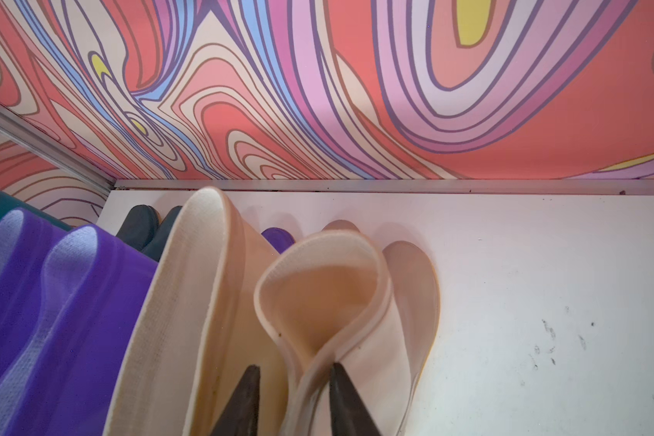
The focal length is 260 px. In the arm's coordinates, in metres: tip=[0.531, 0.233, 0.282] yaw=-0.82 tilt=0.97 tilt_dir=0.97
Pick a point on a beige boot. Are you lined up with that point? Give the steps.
Beige boot: pixel (173, 411)
Going straight down, the gripper lands at: (297, 379)
Error right in the image: about -0.072 m
Error up in the image: about -0.015 m
Image right, in the arm's axes = (cos(yaw), sin(yaw)) = (cos(-0.82), sin(-0.82)) = (0.682, -0.731)
Image up, in the arm's axes = (-sin(yaw), cos(yaw)) = (0.731, 0.682)
Move = error right * image right + error up * image up = -0.072 * (0.682, -0.731) + (-0.015) * (0.731, 0.682) = (-0.060, 0.042) m
Goal = tip + move = (0.531, 0.233) + (-0.060, 0.042) = (0.471, 0.275) m
Distance to move = sqrt((-0.060)^2 + 0.042^2) = 0.073 m
Lined up (within 0.02 m)? 0.073 >= 0.02, so no
